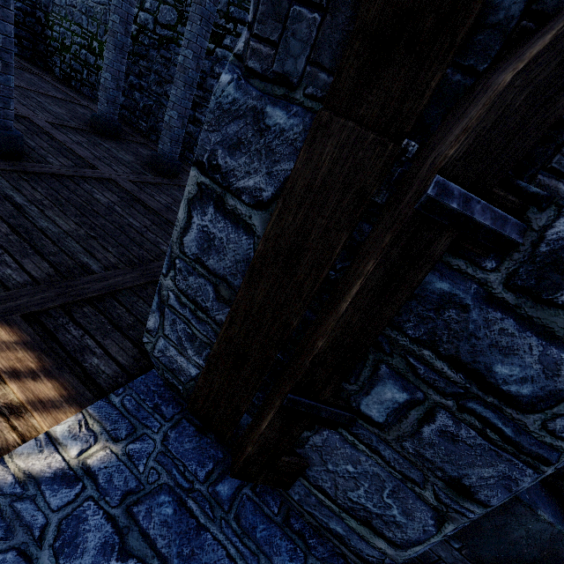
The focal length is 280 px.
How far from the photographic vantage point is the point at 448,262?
3.90 feet

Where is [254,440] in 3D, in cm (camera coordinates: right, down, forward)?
(-16, 94, 167)

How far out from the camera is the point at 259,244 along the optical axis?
157 centimetres

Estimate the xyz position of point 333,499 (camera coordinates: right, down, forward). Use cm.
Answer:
(32, 136, 177)

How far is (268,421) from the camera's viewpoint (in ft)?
5.20

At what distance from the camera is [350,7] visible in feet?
3.64

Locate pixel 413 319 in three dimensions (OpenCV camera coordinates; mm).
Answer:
(609, 173, 1304)

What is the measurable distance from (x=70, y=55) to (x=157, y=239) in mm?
12683

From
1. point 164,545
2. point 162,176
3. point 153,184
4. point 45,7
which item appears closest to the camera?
point 164,545

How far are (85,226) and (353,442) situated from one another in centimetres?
410

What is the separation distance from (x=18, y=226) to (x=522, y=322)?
15.0 feet

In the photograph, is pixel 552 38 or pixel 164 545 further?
pixel 164 545

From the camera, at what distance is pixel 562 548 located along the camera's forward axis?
5.01 ft

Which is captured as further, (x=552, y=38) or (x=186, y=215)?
(x=186, y=215)

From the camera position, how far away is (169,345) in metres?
2.16

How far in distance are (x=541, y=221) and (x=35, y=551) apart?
8.61ft

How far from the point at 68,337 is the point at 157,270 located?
1.41m

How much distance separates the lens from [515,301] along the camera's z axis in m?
1.11

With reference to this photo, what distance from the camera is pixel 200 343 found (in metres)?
2.00

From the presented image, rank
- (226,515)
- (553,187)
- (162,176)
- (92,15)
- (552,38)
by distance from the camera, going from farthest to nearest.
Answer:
(92,15)
(162,176)
(226,515)
(553,187)
(552,38)

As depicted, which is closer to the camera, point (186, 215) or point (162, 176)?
point (186, 215)

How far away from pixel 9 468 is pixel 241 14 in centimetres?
1055

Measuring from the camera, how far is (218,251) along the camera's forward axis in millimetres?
1737
